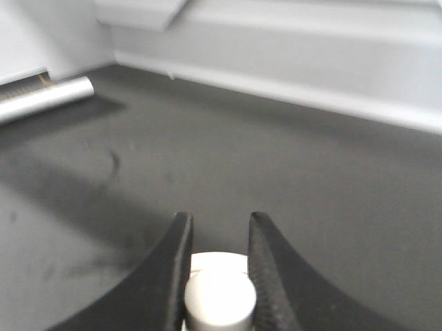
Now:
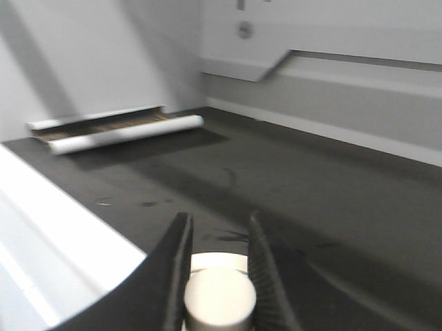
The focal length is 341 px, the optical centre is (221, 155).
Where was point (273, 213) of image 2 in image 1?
[154, 217]
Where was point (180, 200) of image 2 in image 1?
[31, 214]
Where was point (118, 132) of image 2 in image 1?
out of view
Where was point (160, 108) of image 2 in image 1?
[45, 74]
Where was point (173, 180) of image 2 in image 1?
[31, 181]
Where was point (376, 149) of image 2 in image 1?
[297, 103]
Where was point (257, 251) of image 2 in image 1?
on the gripper
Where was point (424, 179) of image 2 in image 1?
[344, 139]
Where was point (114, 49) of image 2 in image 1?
out of view
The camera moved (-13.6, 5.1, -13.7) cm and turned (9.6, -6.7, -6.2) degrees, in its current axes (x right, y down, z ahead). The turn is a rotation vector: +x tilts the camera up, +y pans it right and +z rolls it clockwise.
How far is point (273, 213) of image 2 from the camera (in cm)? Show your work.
Same point in image 1: (154, 217)
Lens distortion: small
Without the rotation = (154, 217) rotated by (-9.6, 6.7, 6.2) degrees = (183, 271)
Parallax in x = 183 - 273 = -90 px
Pixels from centre = 183 - 221 = -38 px
Depth = (focal length * move right - pixels from centre * move ahead) / parallax = (341 * (-13.6) - (-38) * (-13.7)) / (-90) = (-4637.6 - 520.6) / (-90) = -5158.2 / (-90) = 57.3 cm
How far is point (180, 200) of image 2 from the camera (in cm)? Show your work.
Same point in image 1: (31, 214)
Lens distortion: small
Without the rotation = (31, 214) rotated by (-9.6, 6.7, 6.2) degrees = (66, 251)
Parallax in x = 66 - 180 = -114 px
Pixels from centre = 66 - 221 = -155 px
Depth = (focal length * move right - pixels from centre * move ahead) / parallax = (341 * (-13.6) - (-155) * (-13.7)) / (-114) = (-4637.6 - 2123.5) / (-114) = -6761.1 / (-114) = 59.3 cm
